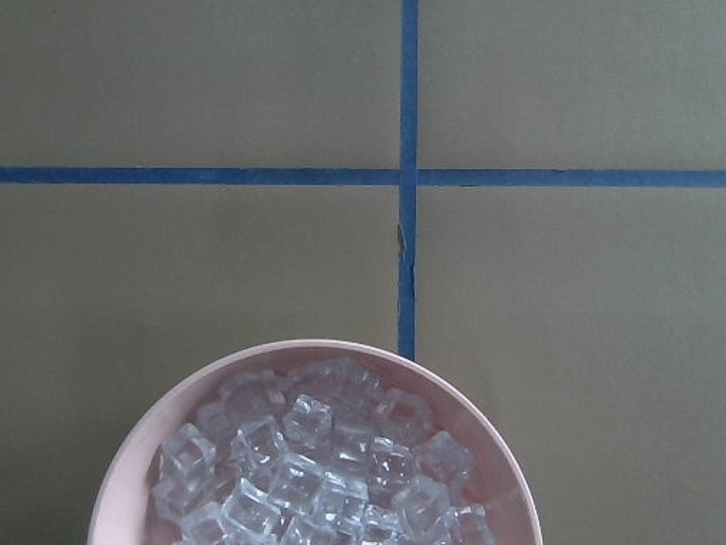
Query: How far into the scene is the spot at (204, 215), counting from the camera, in mm? Number only.
Result: 398
Query: Work out how far the spot at (647, 58) is from the camera's viewpoint. [mm] Number only.
Result: 412
Query: Could you estimate how far the spot at (194, 512) is from the camera, in mm? Number only.
Result: 332
Query: In this image, is the spot at (32, 366) over 730 mm away from the camera?
Result: no
Query: camera to the spot at (699, 59) distance pls
[mm] Number only.
Result: 412
Query: How far back from the lens is the spot at (577, 339), in mm? Number only.
Result: 398
Query: How far away from the viewer does the spot at (581, 121) sit, in mm? Number only.
Result: 408
